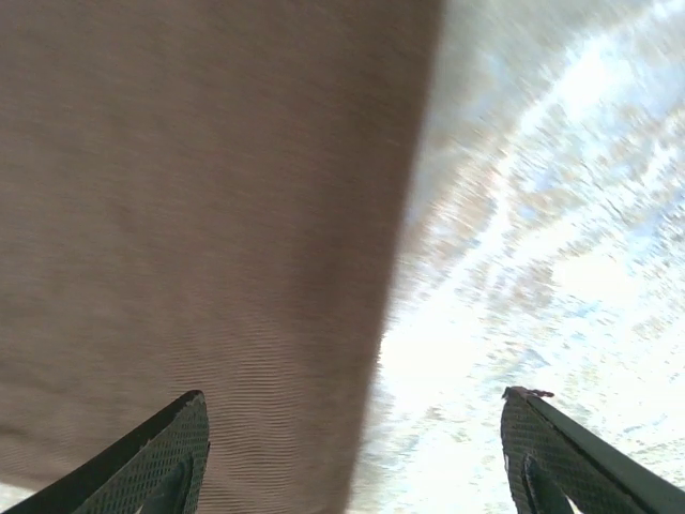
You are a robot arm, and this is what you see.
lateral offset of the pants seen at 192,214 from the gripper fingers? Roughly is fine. 0.06 metres left.
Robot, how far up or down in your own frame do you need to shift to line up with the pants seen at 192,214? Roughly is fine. 0.02 metres up.
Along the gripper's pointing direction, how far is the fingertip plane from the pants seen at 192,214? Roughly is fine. 0.07 metres.
